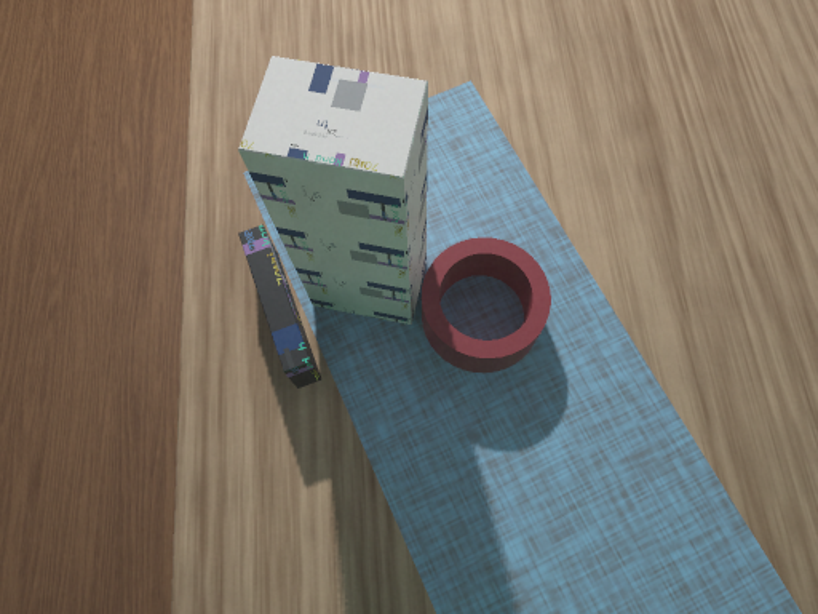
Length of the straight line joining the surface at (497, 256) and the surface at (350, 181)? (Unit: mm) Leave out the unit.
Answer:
215
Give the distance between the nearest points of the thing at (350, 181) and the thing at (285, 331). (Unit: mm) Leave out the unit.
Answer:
14
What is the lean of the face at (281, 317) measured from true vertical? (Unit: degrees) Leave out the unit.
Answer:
90
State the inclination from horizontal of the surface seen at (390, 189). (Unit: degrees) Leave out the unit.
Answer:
90
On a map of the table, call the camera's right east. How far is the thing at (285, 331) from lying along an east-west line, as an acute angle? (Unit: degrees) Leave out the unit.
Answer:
69
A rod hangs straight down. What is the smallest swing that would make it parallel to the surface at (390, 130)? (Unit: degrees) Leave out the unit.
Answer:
90
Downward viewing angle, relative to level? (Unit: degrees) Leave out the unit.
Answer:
70
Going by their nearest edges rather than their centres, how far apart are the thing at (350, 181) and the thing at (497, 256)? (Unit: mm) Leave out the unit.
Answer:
5
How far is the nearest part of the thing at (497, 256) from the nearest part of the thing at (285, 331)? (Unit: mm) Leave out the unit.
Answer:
97
